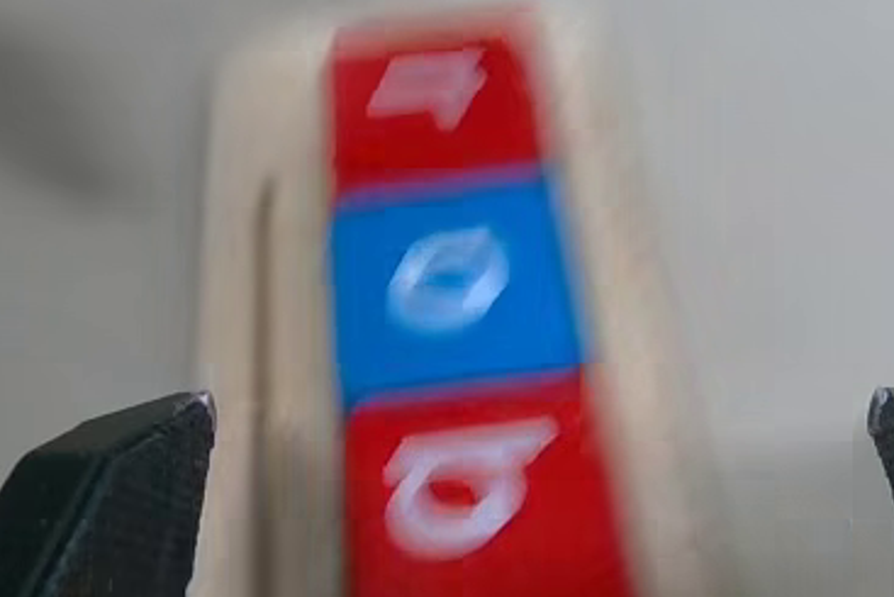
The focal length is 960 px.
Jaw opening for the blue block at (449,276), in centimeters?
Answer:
3.0 centimeters
